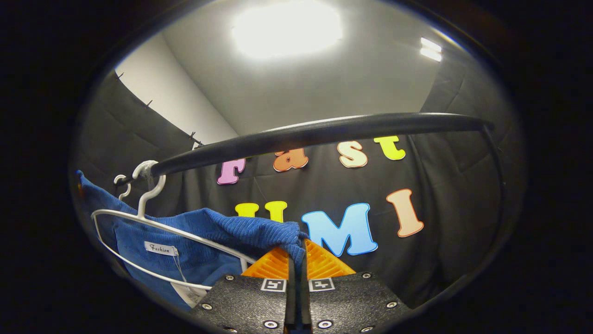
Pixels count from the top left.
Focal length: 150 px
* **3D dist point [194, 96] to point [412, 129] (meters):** 2.629
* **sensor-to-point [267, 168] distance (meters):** 0.964
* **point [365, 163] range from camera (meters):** 0.841
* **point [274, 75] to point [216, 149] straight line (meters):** 2.110
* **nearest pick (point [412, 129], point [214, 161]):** point [412, 129]
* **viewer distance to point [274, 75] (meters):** 1.615
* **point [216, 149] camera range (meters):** 0.100
